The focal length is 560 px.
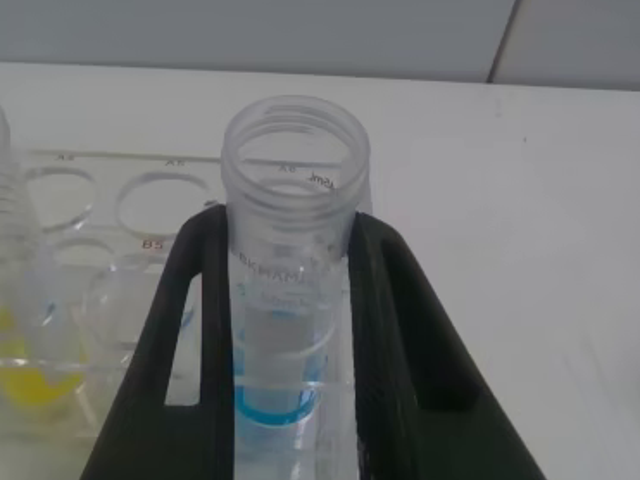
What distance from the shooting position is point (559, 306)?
249 millimetres

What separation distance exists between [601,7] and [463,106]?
89 mm

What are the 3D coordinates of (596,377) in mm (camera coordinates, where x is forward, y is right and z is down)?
(227, 104, 52)

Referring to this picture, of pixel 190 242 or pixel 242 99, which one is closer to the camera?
pixel 190 242

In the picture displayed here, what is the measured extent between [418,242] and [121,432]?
0.682ft

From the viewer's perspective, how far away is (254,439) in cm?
18.6

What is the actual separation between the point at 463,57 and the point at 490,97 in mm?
30

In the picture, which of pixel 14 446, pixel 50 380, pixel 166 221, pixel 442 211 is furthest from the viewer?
pixel 442 211

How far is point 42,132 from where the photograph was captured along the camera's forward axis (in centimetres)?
30.2

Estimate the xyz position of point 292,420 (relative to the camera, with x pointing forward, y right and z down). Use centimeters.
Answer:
(17.2, -0.9, 5.6)

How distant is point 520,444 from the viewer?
0.080 m

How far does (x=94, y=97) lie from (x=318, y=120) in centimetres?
24.9

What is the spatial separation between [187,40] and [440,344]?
0.302 meters

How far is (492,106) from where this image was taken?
1.159ft

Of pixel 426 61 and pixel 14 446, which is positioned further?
pixel 426 61

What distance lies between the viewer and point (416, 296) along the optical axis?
4.15 inches

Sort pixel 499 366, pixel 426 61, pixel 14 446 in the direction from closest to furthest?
pixel 14 446 → pixel 499 366 → pixel 426 61

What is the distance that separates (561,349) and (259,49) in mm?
239

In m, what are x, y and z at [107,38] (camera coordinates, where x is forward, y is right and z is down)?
(0.339, -0.133, -0.126)

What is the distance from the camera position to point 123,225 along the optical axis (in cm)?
25.5

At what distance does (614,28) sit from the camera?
1.151 feet

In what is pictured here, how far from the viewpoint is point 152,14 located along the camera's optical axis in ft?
1.081

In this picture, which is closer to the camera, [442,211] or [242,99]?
[442,211]
